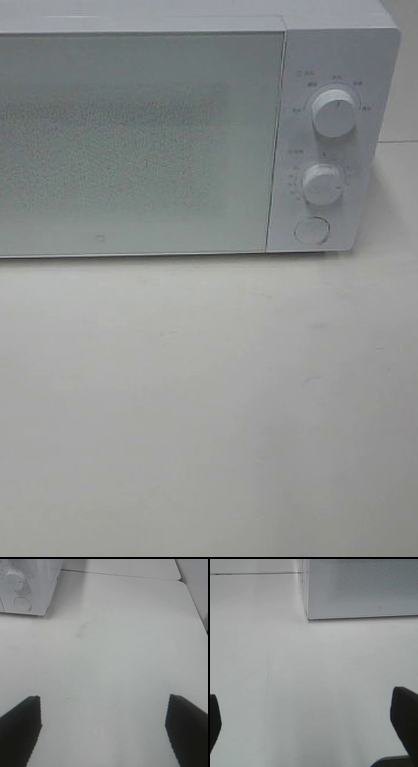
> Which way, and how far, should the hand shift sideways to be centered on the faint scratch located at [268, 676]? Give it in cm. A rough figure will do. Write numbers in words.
left by eight centimetres
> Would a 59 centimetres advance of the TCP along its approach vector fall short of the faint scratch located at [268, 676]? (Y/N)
N
